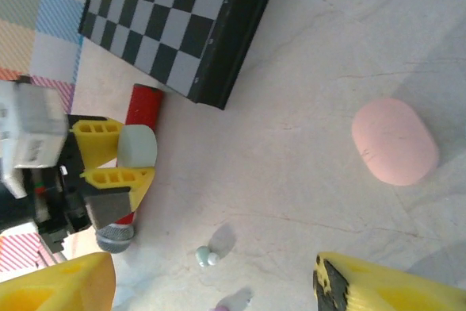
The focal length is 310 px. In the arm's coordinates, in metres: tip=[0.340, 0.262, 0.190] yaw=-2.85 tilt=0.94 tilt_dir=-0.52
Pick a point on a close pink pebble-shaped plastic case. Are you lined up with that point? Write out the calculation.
Close pink pebble-shaped plastic case: pixel (396, 146)
Spot straight below the gripper: (383, 229)
Error right in the picture: about 0.019 m
Error up in the picture: about 0.054 m
Picture right, in the arm's axes = (cos(yaw), sin(yaw)) = (cos(-2.85), sin(-2.85)) = (-0.958, -0.287)
Picture up, in the arm's axes = (-sin(yaw), cos(yaw)) = (0.287, -0.958)
Move = error right * picture right + error up * picture up = 0.019 * (-0.958, -0.287) + 0.054 * (0.287, -0.958) = (-0.003, -0.057) m
Target = tip + move = (0.340, 0.262) + (-0.003, -0.057) = (0.337, 0.205) m
Distance to move = sqrt((-0.003)^2 + (-0.057)^2) = 0.057 m
Lined up (within 0.02 m)? 0.057 >= 0.02, so no
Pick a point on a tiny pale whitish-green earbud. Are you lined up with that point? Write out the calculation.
Tiny pale whitish-green earbud: pixel (202, 253)
Spot straight below the gripper: (383, 229)
Error right in the picture: about -0.175 m
Error up in the picture: about -0.033 m
Picture right, in the arm's axes = (cos(yaw), sin(yaw)) = (cos(-2.85), sin(-2.85)) = (-0.958, -0.287)
Picture up, in the arm's axes = (-sin(yaw), cos(yaw)) = (0.287, -0.958)
Move = error right * picture right + error up * picture up = -0.175 * (-0.958, -0.287) + (-0.033) * (0.287, -0.958) = (0.158, 0.082) m
Target = tip + move = (0.340, 0.262) + (0.158, 0.082) = (0.498, 0.344) m
Distance to move = sqrt(0.158^2 + 0.082^2) = 0.178 m
Lined up (within 0.02 m)? 0.178 >= 0.02, so no
